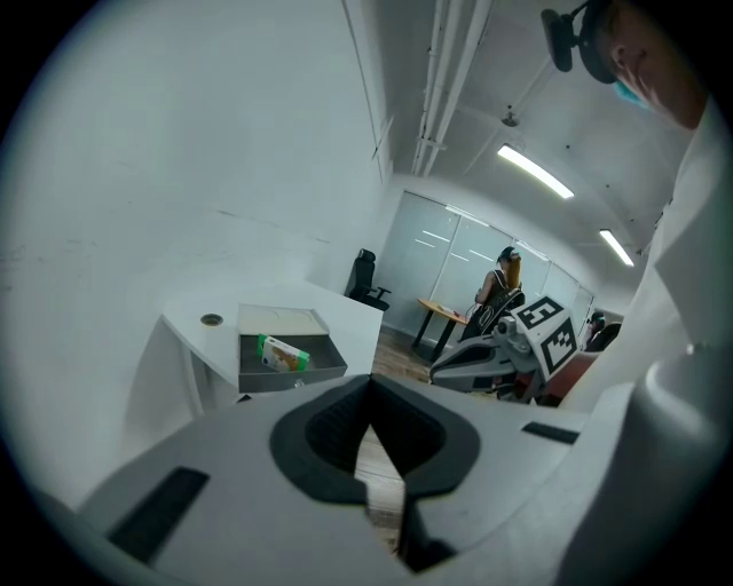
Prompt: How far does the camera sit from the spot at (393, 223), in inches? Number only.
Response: 112

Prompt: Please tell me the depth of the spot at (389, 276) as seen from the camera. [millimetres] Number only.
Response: 2970

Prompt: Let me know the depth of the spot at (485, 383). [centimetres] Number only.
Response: 17

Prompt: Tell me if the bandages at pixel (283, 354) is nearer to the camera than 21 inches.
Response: yes

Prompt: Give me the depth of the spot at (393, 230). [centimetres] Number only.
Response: 286

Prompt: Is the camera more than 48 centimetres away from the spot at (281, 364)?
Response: no

